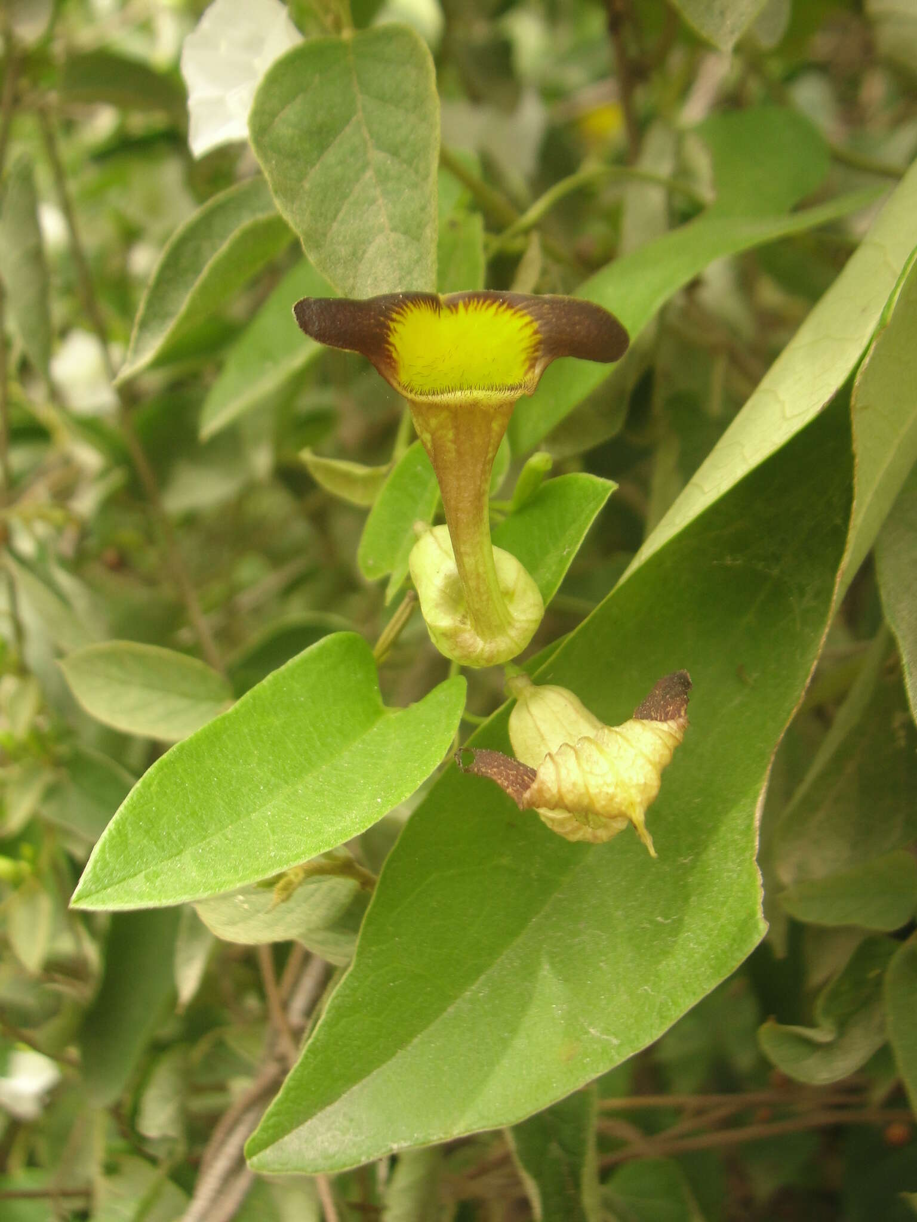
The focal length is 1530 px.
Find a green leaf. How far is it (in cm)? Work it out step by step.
Pixel: (560, 912)
Edge pixels: (328, 1168), (848, 417)
Apparent span = √((848 − 328)² + (1168 − 417)²) = 913 px
Physical span ≈ 7.5 cm
Distance from the camera = focal length × physical span ÷ apparent span = 1530 × 7.5 ÷ 913 = 12.6 cm
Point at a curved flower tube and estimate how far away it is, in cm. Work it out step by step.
Pixel: (466, 434)
Edge pixels: (455, 295), (485, 665)
Apparent span = √((485 − 455)² + (665 − 295)²) = 371 px
Physical span ≈ 2.9 cm
Distance from the camera = focal length × physical span ÷ apparent span = 1530 × 2.9 ÷ 371 = 12.0 cm
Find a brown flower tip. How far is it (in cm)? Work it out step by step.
Pixel: (465, 340)
Edge pixels: (303, 330), (626, 345)
Apparent span = √((626 − 303)² + (345 − 330)²) = 323 px
Physical span ≈ 2.5 cm
Distance from the camera = focal length × physical span ÷ apparent span = 1530 × 2.5 ÷ 323 = 11.8 cm
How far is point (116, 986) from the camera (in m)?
0.18
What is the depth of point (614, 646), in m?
0.13
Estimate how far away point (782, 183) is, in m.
0.18
